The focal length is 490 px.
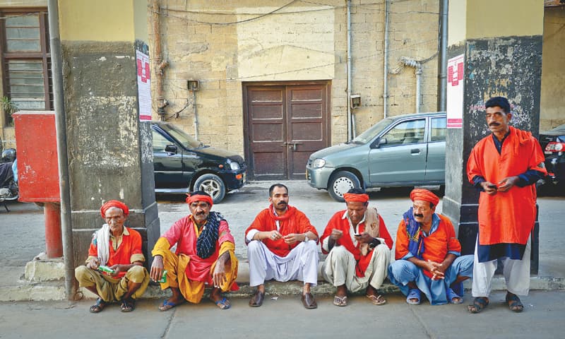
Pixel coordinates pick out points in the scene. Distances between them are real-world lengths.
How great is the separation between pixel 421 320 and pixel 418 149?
553cm

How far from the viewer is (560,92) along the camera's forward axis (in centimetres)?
1286

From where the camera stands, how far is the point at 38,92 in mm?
11766

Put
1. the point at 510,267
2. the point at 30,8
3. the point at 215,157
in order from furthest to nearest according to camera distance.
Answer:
the point at 30,8, the point at 215,157, the point at 510,267

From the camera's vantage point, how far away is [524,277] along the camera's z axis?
4.11 meters

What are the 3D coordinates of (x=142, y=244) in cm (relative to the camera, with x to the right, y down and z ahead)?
(-133, 71, 461)

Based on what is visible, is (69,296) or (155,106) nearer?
(69,296)

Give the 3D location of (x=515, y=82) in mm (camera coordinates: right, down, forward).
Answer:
(2204, -820, 4609)

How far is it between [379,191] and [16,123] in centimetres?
739

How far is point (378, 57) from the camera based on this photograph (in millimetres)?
11820

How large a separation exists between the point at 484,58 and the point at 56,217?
4631mm

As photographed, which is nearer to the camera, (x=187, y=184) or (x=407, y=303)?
(x=407, y=303)

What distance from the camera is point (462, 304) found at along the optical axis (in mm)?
4316

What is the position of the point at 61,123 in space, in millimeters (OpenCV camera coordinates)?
(-1988, -417, 4383)

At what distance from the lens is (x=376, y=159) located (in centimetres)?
915

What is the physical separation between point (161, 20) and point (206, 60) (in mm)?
1411

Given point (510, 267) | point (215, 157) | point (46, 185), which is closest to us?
point (510, 267)

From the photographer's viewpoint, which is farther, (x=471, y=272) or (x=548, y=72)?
(x=548, y=72)

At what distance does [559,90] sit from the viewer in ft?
42.2

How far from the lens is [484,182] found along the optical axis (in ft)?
13.1

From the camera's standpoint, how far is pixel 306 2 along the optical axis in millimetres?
11594

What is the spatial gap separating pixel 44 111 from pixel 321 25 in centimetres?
797

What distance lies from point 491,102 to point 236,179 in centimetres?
610
